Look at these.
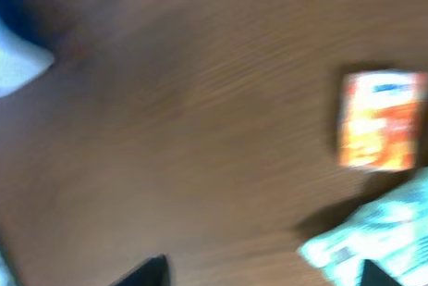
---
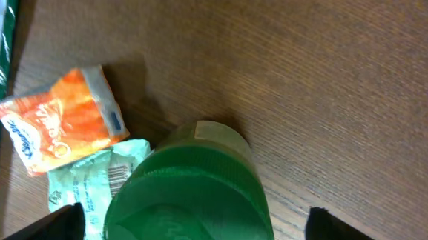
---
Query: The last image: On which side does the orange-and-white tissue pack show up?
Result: Left
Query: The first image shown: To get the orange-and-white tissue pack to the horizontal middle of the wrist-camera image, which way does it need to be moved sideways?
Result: Left
